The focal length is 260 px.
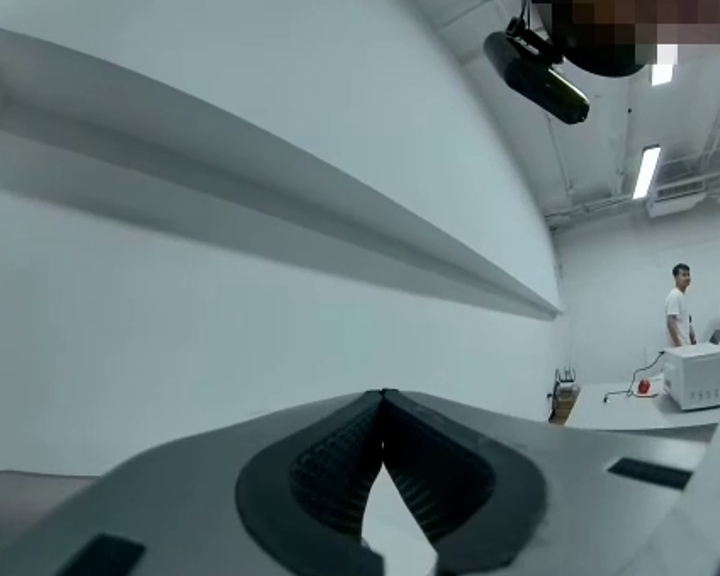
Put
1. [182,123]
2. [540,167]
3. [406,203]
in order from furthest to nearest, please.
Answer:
[540,167]
[406,203]
[182,123]

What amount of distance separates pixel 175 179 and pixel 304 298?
33.1 cm

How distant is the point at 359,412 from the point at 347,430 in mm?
10

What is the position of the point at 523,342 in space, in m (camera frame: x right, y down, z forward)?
(1.260, 0.439, 1.753)

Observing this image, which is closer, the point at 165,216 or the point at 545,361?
the point at 165,216

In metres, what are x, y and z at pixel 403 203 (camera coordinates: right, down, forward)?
(0.097, -0.191, 0.551)

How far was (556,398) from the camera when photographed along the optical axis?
266.7cm

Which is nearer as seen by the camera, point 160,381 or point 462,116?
point 160,381

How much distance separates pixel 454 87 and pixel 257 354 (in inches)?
59.63

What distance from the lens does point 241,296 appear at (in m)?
0.441

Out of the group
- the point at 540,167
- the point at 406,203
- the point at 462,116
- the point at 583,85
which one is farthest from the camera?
the point at 540,167

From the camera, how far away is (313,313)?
54.1cm

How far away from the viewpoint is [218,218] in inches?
16.60

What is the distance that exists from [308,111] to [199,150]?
0.657 feet

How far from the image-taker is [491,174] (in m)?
1.216

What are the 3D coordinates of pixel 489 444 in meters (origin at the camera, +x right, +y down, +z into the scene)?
(0.037, 0.046, 0.064)

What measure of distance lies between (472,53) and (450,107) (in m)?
1.001

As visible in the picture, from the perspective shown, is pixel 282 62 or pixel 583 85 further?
pixel 583 85

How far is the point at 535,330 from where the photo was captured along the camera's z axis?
2165mm

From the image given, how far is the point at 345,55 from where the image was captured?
1.572 ft

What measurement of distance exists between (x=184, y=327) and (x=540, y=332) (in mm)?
2971

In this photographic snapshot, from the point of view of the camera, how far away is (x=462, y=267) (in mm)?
1026

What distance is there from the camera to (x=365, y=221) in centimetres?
63.5
